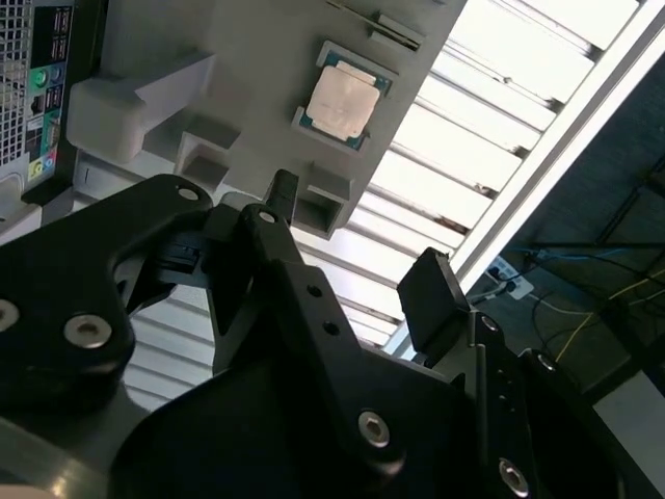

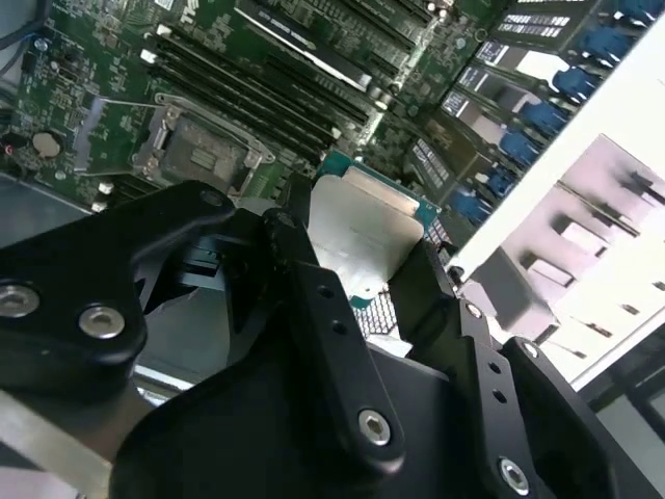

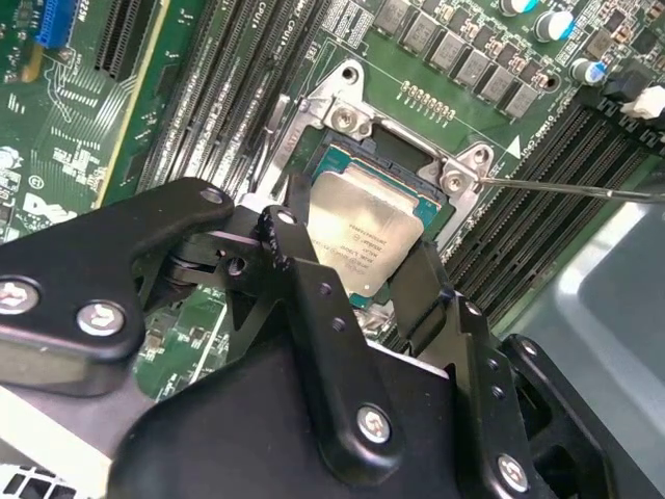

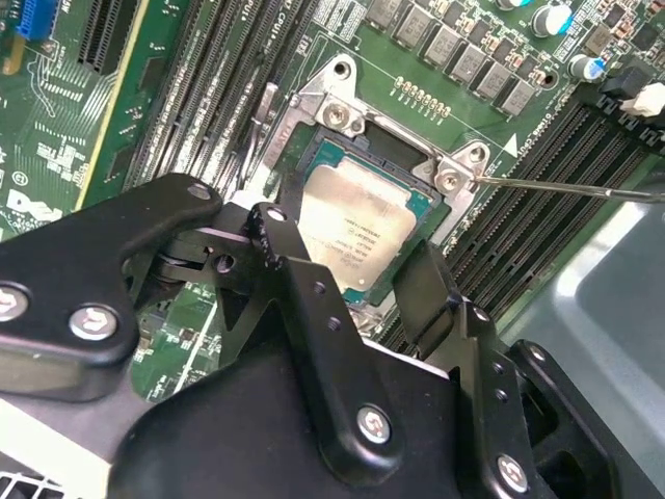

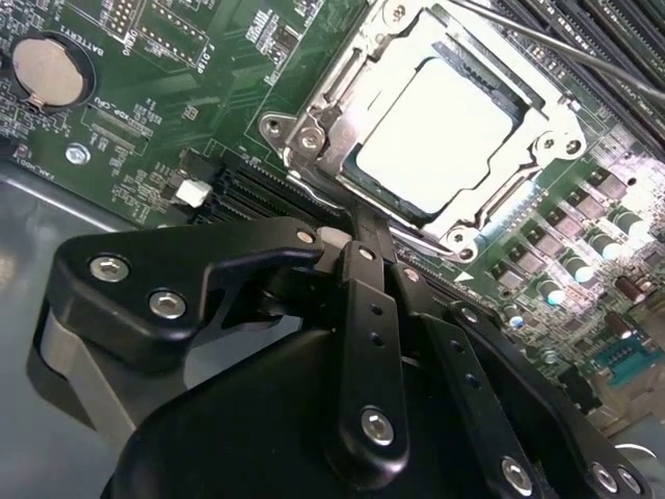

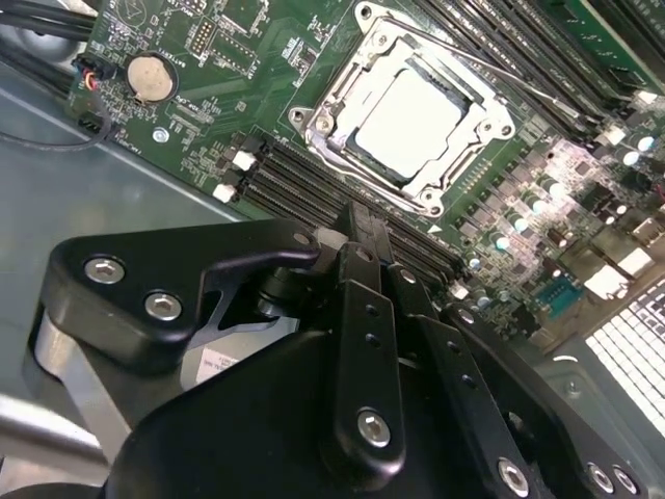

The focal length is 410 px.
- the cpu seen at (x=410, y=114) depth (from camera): 20.4cm
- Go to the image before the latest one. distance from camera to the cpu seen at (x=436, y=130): 13.9cm
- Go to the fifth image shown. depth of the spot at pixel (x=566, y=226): 16.2cm
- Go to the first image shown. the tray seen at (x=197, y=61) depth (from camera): 26.5cm
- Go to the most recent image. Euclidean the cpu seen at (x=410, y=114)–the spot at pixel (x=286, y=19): 7.3cm
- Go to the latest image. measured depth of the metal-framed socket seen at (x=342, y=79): 19.6cm
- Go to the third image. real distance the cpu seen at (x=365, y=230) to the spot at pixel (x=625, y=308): 10.1cm
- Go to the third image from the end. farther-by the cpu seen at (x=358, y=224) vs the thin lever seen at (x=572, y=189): 4.2cm
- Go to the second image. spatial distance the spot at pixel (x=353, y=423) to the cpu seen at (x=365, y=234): 8.9cm
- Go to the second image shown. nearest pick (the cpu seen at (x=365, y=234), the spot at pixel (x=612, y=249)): the cpu seen at (x=365, y=234)
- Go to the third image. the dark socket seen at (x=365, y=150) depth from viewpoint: 14.7cm
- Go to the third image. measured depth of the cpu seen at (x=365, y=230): 14.6cm
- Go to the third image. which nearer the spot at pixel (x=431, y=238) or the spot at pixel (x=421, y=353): the spot at pixel (x=421, y=353)
